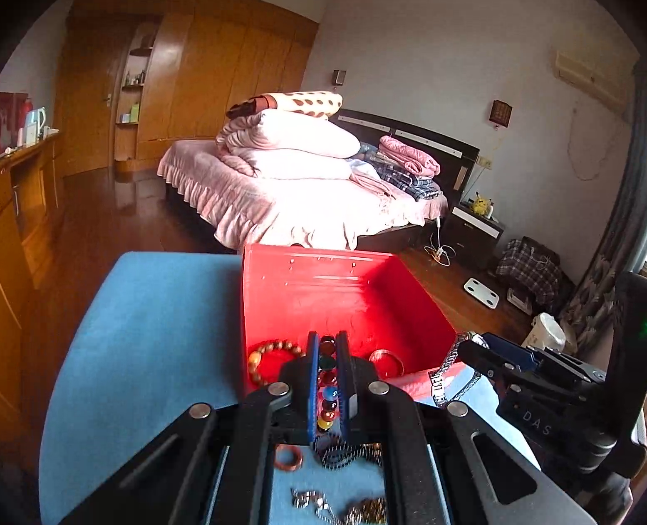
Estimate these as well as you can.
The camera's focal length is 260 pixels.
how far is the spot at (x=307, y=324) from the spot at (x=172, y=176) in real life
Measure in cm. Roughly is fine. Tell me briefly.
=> Best guess: 184 cm.
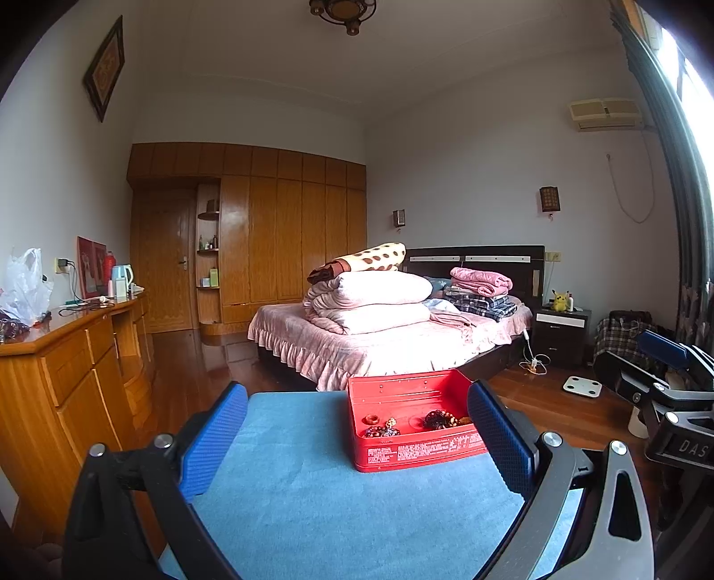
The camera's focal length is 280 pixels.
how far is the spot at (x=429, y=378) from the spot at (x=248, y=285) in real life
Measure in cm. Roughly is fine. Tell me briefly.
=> Best guess: 320 cm.
